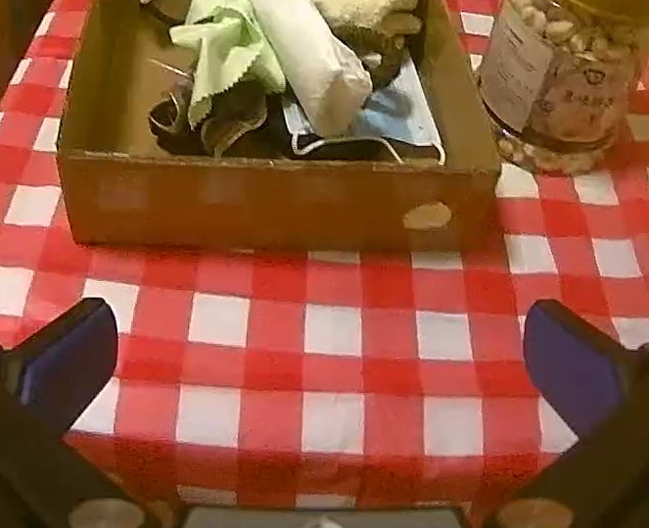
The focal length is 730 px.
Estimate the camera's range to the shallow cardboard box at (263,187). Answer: 34 cm
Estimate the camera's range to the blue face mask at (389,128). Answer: 42 cm
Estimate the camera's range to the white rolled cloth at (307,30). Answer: 37 cm
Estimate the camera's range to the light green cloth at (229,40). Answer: 38 cm
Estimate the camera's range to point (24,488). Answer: 7 cm
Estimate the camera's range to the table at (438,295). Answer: 37 cm
